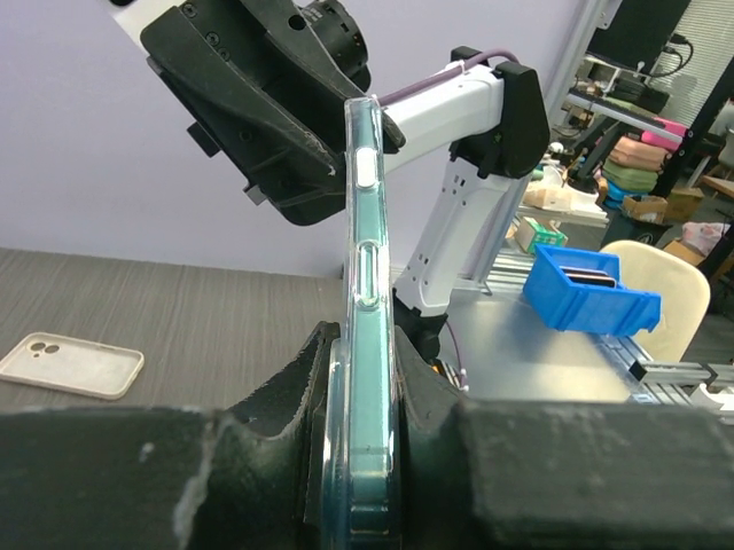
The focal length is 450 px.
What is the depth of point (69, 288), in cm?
67.9
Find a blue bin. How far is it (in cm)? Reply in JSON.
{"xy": [569, 306], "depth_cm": 83.7}
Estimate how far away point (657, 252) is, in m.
1.420
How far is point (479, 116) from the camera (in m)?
0.418
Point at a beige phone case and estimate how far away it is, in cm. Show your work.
Pixel: (54, 361)
Opposite edges: (10, 353), (135, 377)
Apparent span = sqrt((135 - 10)^2 + (377 - 353)^2) = 127 px
Physical span: about 15.6 cm
Depth = focal length * physical span / apparent span = 450 * 15.6 / 127 = 55.3 cm
